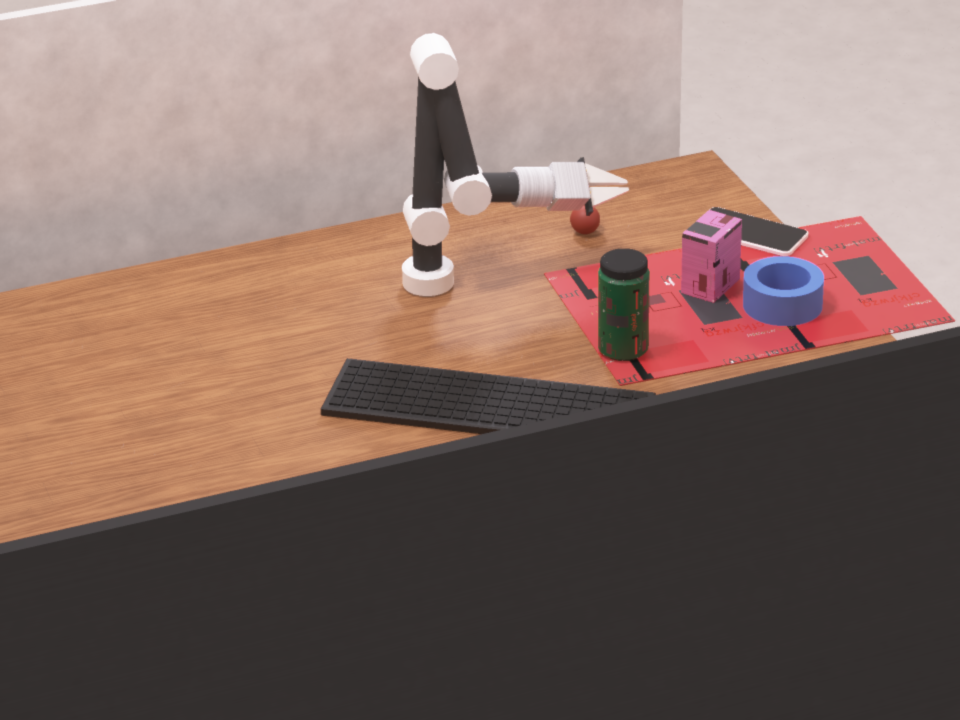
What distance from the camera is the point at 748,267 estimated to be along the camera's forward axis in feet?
13.16

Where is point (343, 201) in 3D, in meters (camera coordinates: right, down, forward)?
(-0.213, -0.247, 4.398)

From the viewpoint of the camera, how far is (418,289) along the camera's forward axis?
13.281 feet

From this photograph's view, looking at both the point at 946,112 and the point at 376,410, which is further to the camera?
the point at 946,112

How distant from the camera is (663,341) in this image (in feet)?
12.92

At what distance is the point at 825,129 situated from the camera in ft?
20.63

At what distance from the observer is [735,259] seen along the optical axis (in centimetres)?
404.4

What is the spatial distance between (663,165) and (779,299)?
50.6cm

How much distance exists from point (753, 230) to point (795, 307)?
10.28 inches

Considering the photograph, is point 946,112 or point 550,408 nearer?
point 550,408

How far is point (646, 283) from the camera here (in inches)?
151.23

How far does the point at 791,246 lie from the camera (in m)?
4.14

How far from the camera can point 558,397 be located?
12.449 feet

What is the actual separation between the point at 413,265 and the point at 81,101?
0.56 metres

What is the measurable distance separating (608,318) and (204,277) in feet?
2.08

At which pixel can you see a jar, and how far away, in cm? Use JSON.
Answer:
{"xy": [623, 304], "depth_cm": 384.0}

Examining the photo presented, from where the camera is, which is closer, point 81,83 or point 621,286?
point 621,286

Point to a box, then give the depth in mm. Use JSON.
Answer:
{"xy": [711, 256], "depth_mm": 3984}

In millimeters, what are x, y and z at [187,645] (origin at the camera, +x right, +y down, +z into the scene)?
(-337, 329, 3245)
